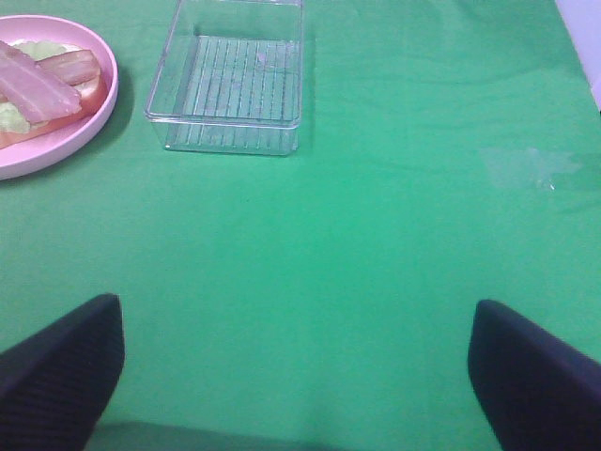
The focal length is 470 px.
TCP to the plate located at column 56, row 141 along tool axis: 32 centimetres.
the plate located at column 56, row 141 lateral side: Left.
